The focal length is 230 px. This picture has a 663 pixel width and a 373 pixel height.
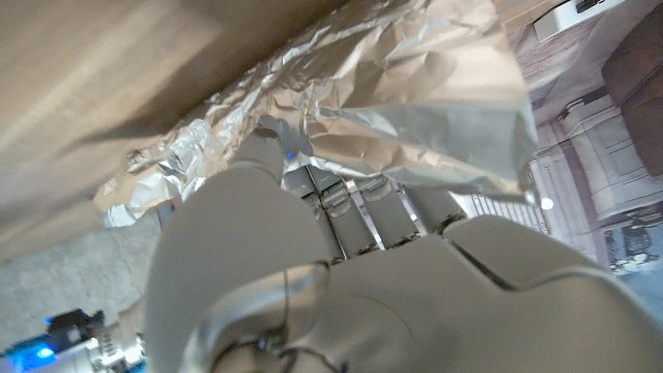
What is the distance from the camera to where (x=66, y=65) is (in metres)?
0.114

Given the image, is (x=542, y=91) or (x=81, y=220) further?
(x=542, y=91)

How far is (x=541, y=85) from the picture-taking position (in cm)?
55.6

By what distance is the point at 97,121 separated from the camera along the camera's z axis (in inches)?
6.70

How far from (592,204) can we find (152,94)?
0.862m

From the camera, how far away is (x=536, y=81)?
557mm

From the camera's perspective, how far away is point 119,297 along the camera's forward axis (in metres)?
0.753

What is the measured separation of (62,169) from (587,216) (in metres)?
0.955

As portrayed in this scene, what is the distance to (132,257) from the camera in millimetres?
821

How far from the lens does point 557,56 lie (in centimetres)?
54.5

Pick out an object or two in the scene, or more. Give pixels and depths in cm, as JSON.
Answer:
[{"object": "wooden desk", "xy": [113, 93], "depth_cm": 14.9}]

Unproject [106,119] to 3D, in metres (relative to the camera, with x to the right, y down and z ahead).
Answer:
(-0.164, -0.050, 0.172)

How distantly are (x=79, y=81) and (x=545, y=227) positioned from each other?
0.851 meters

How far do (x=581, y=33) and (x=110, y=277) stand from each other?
4.694 feet

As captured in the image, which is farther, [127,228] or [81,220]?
[127,228]

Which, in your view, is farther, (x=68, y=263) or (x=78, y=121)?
(x=68, y=263)

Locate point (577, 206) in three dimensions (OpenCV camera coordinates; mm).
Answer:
(613, 32, 563)

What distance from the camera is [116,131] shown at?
0.639 feet
